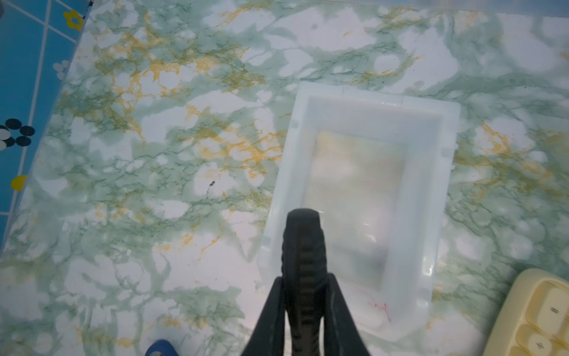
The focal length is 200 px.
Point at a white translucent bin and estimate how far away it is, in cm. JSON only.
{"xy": [366, 163], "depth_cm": 22.3}
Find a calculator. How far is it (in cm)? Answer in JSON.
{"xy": [530, 331], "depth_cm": 16.0}
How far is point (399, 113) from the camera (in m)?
0.16
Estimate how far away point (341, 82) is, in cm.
24.4
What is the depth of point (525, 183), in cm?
19.5
